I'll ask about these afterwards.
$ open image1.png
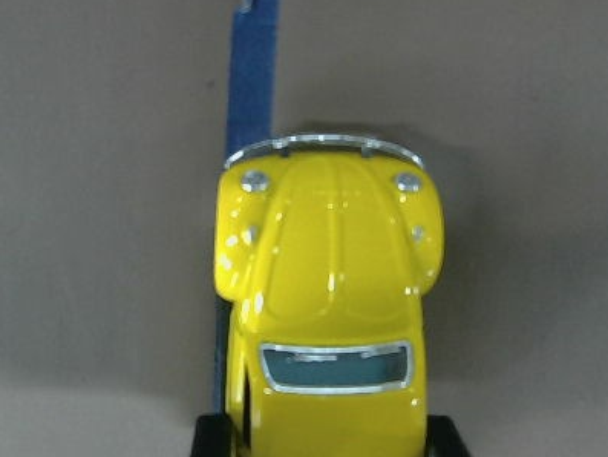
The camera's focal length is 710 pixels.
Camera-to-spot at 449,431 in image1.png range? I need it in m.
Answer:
0.150m
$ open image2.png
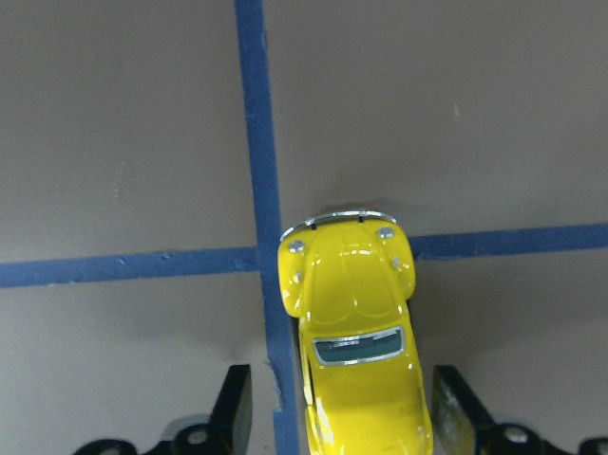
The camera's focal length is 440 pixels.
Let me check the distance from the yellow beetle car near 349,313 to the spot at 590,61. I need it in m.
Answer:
0.130m
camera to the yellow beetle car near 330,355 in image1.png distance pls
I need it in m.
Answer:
0.135m
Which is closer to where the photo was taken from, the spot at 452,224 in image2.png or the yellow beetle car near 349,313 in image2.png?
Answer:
the yellow beetle car near 349,313 in image2.png
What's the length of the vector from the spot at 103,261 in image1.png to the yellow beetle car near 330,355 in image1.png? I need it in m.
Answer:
0.061m
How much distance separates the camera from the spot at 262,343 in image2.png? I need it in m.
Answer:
0.177m
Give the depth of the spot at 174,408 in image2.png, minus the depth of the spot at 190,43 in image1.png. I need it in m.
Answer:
0.027m
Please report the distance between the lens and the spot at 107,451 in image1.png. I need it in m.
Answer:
0.176m
